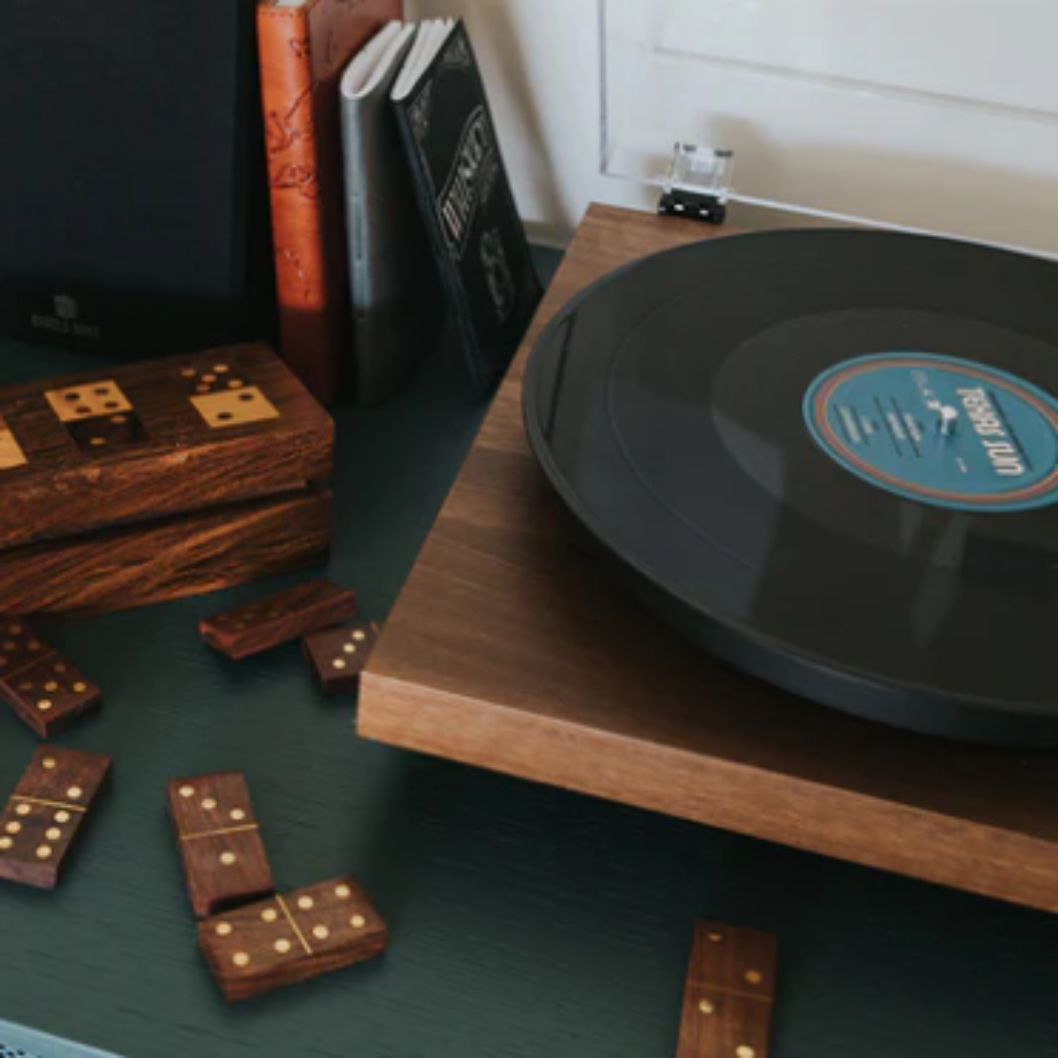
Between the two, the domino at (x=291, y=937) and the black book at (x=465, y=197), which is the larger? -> black book
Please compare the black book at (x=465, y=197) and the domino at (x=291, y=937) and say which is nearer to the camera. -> domino
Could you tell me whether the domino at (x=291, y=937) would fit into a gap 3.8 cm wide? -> Yes.
